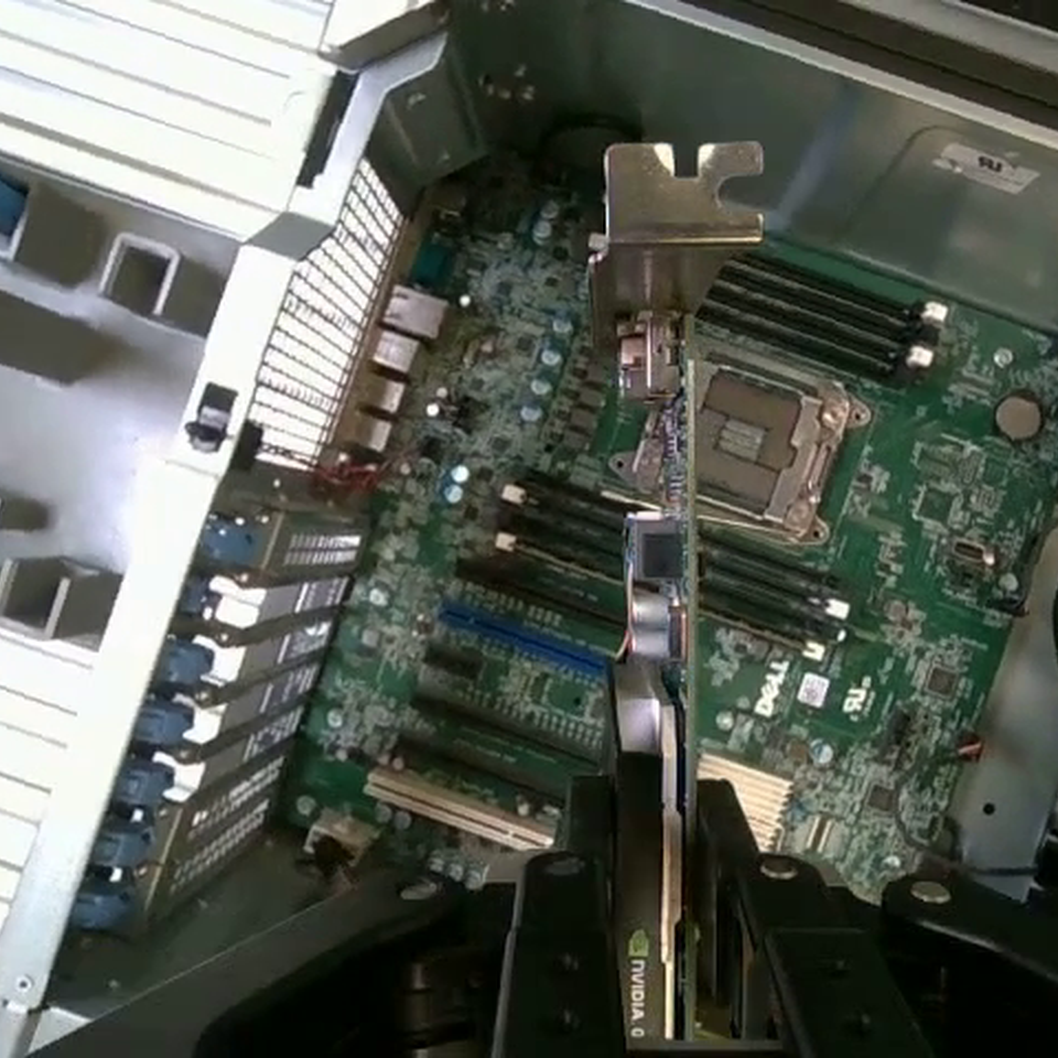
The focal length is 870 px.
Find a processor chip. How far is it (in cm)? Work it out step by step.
Position in the image: (772, 439)
Edges: (758, 520), (777, 385)
Apparent size = √((777 − 758)² + (520 − 385)²) = 136 px
True size ≈ 6.0 cm
Distance = focal length × true size ÷ apparent size = 870 × 6.0 ÷ 136 = 38.4 cm
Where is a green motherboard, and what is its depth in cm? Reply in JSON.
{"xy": [452, 721], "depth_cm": 38.7}
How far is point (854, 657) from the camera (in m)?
0.388
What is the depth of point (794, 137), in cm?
30.1
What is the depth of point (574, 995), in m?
0.086
